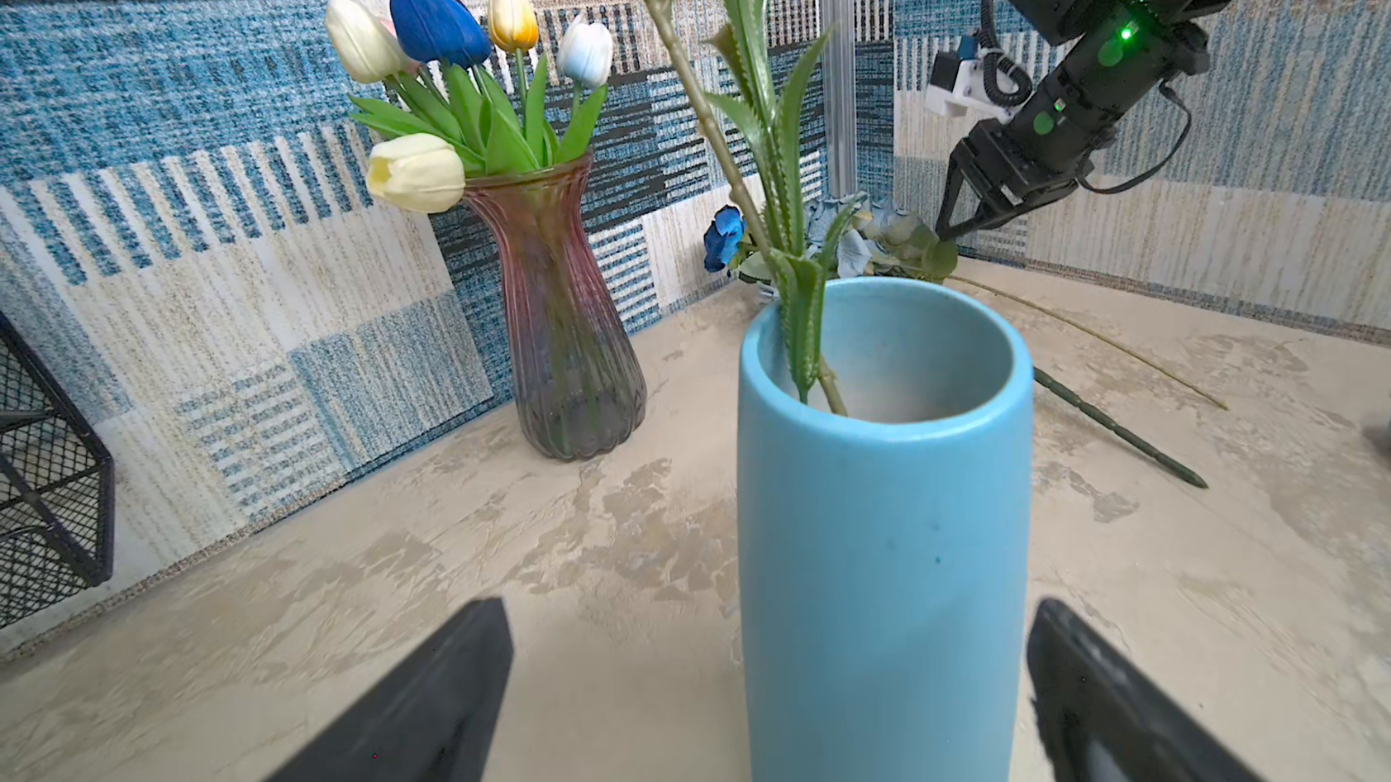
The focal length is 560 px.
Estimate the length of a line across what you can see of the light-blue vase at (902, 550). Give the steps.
True size ≈ 7.0 cm
Edges: (739, 550), (1029, 550)
Apparent size = 1029 − 739 = 290 px
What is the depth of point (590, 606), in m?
0.334
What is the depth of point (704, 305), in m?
0.669
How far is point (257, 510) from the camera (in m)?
0.441
